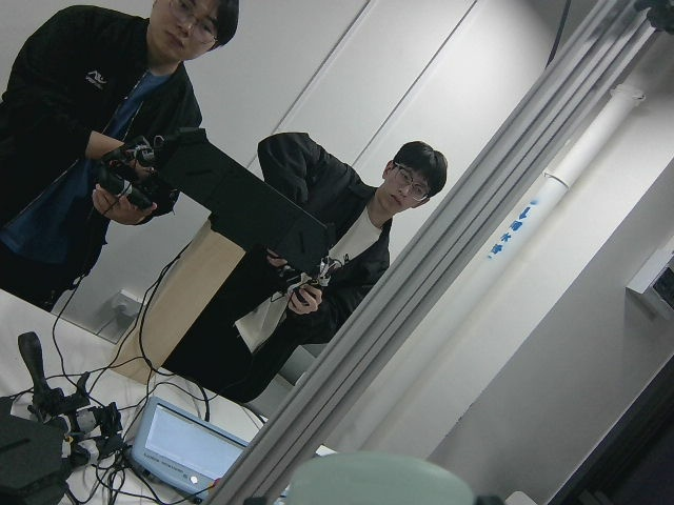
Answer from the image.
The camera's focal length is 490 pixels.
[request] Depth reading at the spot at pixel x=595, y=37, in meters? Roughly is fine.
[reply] 0.5 metres.
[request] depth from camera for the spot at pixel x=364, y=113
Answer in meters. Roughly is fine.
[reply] 2.4 metres.
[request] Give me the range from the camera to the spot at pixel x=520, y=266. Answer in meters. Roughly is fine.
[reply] 2.5 metres.
